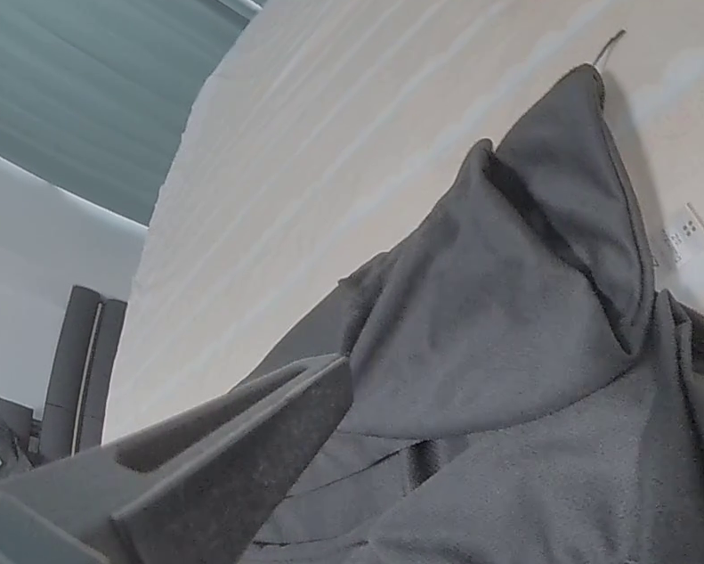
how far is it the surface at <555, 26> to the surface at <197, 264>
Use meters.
0.618

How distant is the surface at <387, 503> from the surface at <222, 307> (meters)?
0.361

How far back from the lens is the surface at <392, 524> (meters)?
0.203

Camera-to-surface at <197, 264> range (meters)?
0.720

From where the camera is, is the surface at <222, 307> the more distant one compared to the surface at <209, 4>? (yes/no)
no

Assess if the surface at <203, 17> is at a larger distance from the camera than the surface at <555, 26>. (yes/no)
yes

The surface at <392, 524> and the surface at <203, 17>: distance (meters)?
1.911

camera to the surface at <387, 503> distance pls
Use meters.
0.239

